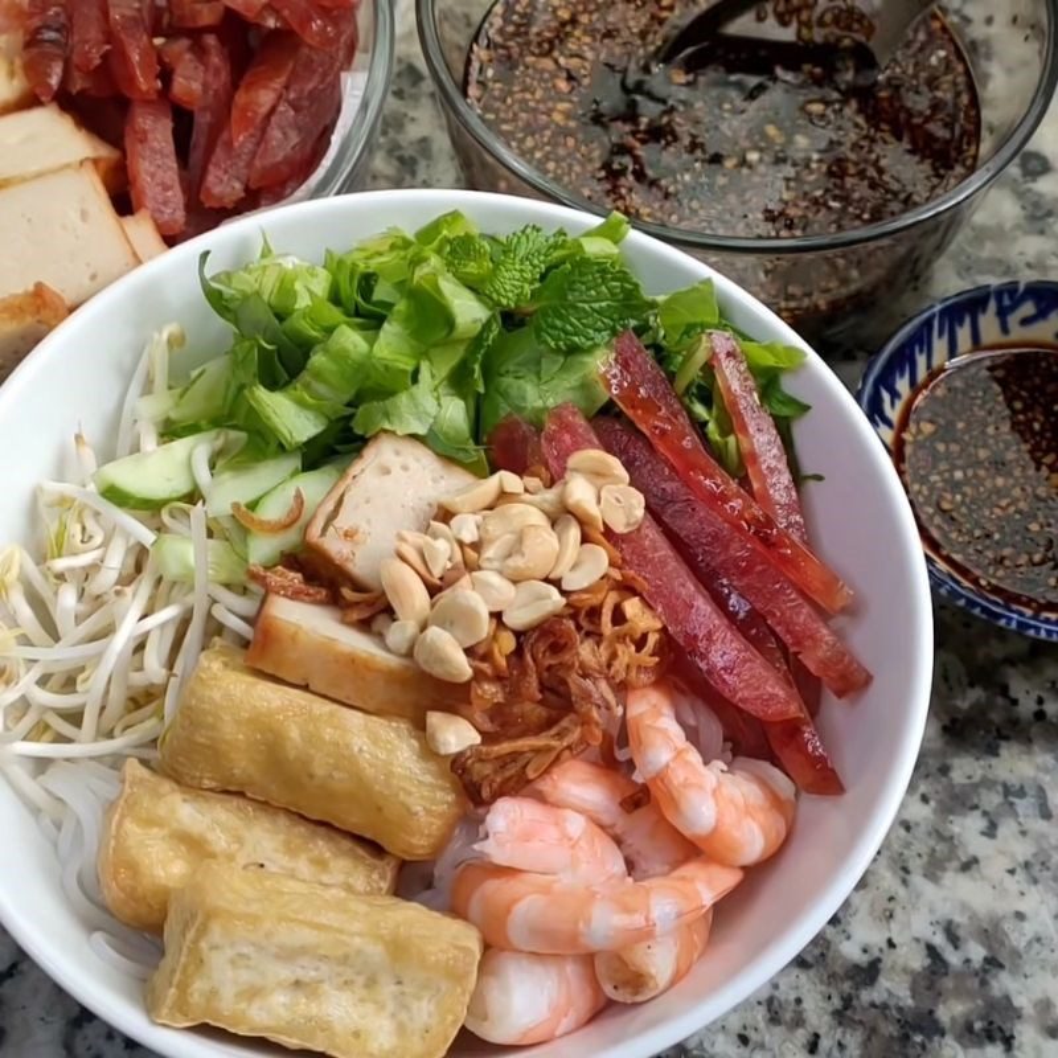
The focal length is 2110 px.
Q1. What is the true 3D distance from the golden fried tofu at pixel [310, 757] to the sliced cucumber at pixel [156, 472] in millimeters? Leave out the unit.
A1. 73

Q2. Based on this photo, what's the distance between pixel [381, 246] and the cooked shrimp at pixel [585, 905] in millimeters? Leave out the unit.
A2. 149

Q3. Check: the golden fried tofu at pixel [310, 757] nearer than 160 mm to camera? True or false?
A3. False

